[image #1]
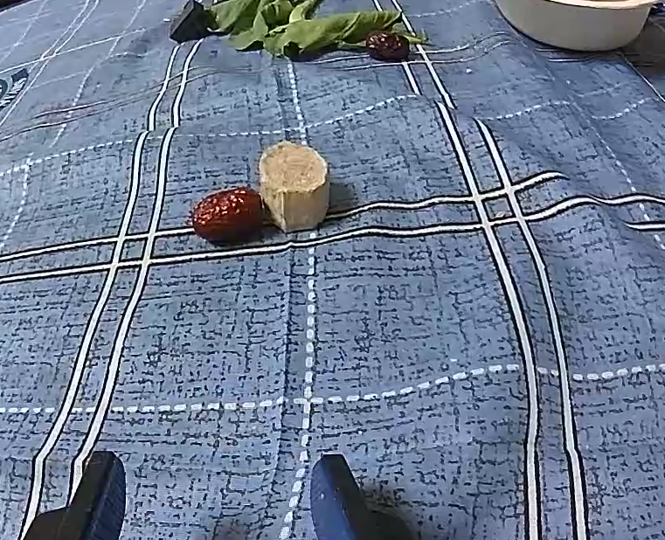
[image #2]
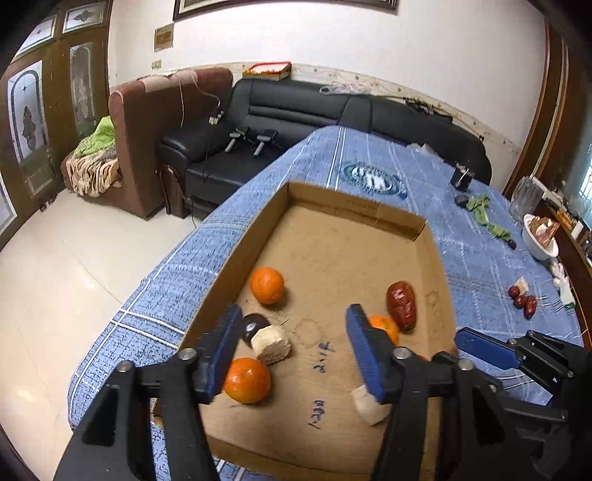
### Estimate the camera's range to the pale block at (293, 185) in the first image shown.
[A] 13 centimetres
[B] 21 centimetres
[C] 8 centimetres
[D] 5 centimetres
[B] 21 centimetres

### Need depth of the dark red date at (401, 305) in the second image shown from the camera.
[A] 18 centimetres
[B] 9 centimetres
[A] 18 centimetres

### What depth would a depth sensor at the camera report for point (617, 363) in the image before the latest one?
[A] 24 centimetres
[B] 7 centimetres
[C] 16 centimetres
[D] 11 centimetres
[C] 16 centimetres

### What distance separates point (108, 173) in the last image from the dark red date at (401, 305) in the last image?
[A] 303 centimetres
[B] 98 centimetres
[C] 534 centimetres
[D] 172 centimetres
[D] 172 centimetres

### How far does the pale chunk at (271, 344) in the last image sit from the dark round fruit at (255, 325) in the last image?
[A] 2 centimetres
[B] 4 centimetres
[A] 2 centimetres

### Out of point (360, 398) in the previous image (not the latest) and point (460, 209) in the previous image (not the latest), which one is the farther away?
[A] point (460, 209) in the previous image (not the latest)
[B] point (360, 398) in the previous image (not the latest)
[A] point (460, 209) in the previous image (not the latest)

